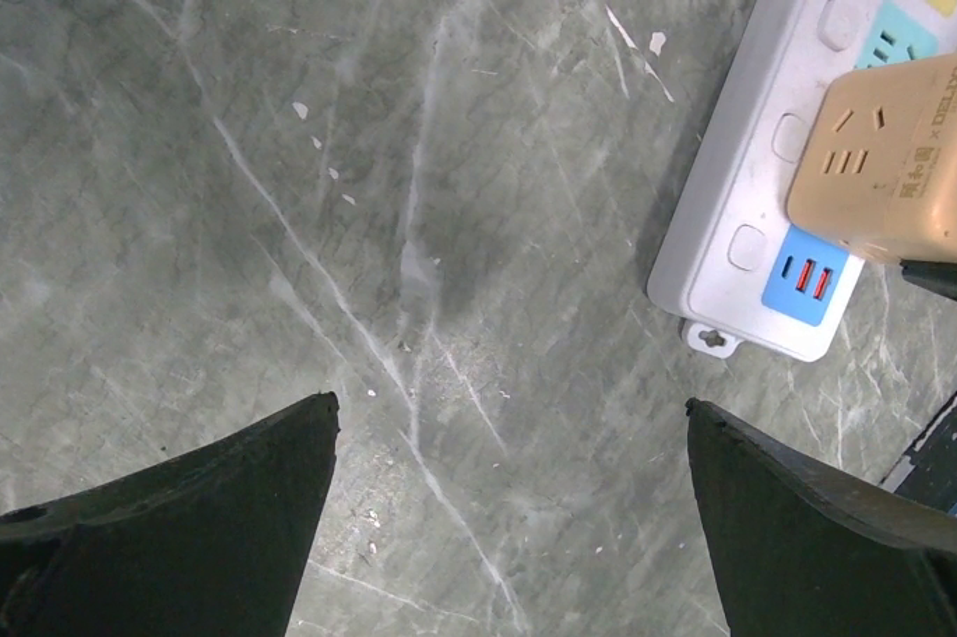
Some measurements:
> Along the line the hand is pointing, how far ahead of the fingertips does the plug located at <949, 133> lie? Give it in cm. Just the number.
7.1
> The white power strip: still ahead of the fingertips after they advance 10 cm in the direction they face?
nope
> Could you work out how far sideways the hand must move to line up with the white power strip? Give it in cm. Just the number. Use signs: + is right.
8.8
> how much left or right till im lined up with the plug located at <949, 133>
Give it in cm. Just the number. Use signs: + is right.
12.1
